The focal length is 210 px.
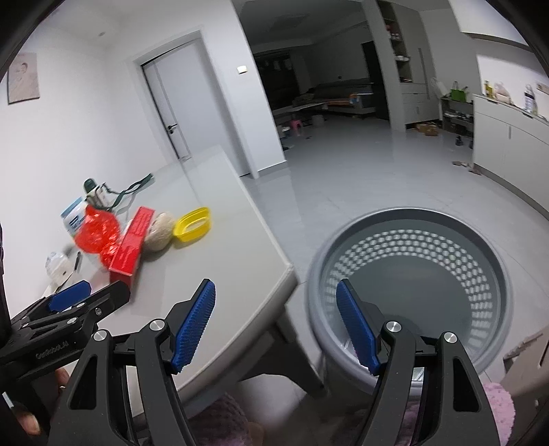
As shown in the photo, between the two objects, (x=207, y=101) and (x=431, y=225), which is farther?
(x=207, y=101)

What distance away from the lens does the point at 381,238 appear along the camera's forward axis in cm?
29.9

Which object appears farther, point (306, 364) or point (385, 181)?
point (385, 181)

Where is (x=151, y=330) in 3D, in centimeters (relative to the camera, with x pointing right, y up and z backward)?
(-4.9, -3.8, -6.6)

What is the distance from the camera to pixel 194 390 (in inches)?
5.70

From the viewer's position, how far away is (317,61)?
4712 mm

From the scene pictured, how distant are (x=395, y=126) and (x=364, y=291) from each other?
3537 millimetres

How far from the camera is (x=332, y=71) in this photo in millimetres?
4462

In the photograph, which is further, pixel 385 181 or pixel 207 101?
pixel 207 101

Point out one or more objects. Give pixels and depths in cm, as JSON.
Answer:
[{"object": "grey perforated basket", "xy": [412, 274], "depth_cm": 30.1}]

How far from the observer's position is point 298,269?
1.19 meters

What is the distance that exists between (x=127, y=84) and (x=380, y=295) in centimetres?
252.7

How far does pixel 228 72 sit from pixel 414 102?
2.81 metres

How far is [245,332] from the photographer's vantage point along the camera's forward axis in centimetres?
18.1

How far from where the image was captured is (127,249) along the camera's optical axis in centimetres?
26.3

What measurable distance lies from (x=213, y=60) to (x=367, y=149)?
2.07 metres

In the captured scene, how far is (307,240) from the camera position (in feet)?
4.44

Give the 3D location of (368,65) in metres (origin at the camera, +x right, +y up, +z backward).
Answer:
(1.824, 3.328, -2.857)
